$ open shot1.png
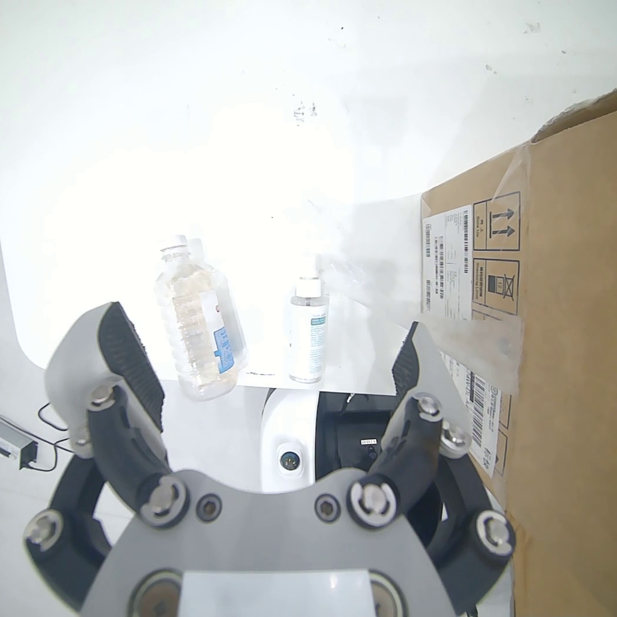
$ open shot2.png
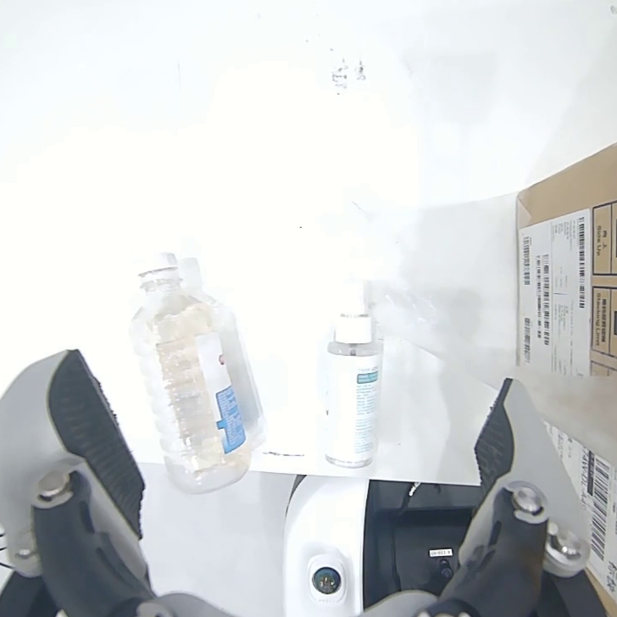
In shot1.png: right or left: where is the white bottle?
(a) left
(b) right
(a)

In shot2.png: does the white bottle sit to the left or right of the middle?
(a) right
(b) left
(b)

